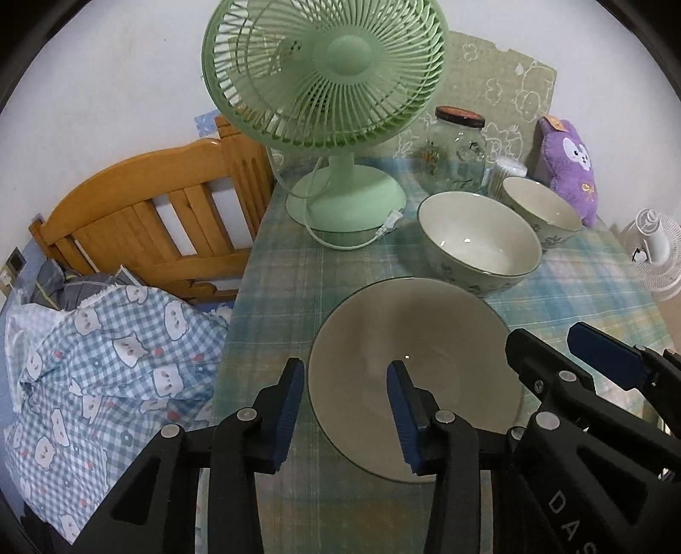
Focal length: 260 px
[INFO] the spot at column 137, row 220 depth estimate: 46.5 cm
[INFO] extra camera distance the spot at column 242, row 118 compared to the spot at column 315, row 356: 2.8 cm
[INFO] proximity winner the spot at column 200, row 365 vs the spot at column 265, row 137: the spot at column 265, row 137
